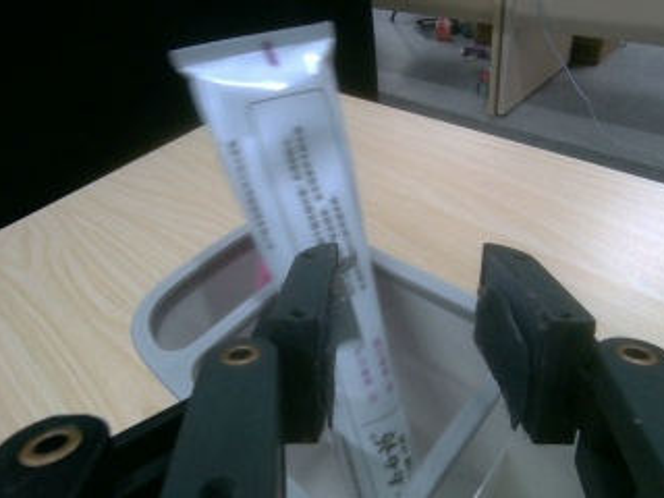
The white tube near column 287, row 187 is at a depth of 10.8 cm.
distance from the spot at pixel column 96, row 133 to the white tube near column 287, row 187 is roughly 49.9 cm
Between the spot at pixel column 424, row 81 and the spot at pixel column 73, row 111, the one that comes first in depth is the spot at pixel column 73, row 111.
The camera sees the spot at pixel column 129, row 301 at a depth of 33.1 cm.
Checking the spot at pixel column 405, row 81 against the spot at pixel column 57, row 297, the one with less depth is the spot at pixel column 57, row 297.
